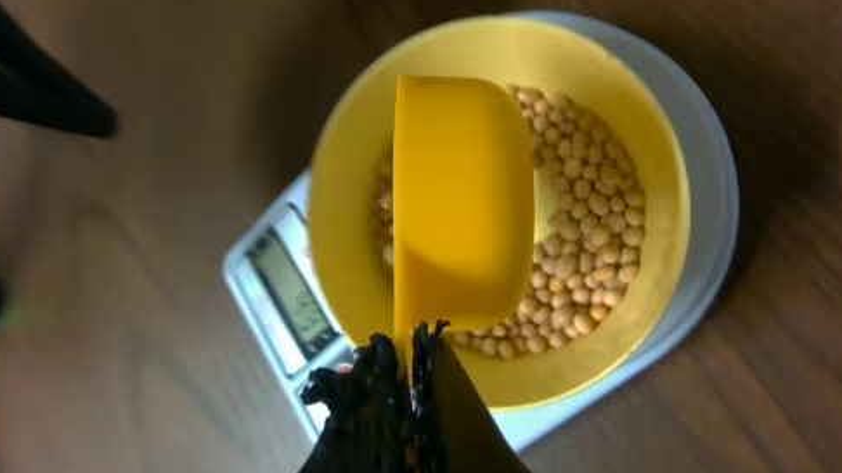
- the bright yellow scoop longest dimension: 5.7 cm
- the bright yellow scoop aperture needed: 3.2 cm
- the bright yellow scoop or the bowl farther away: the bowl
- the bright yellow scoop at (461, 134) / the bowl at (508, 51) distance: 6.8 cm
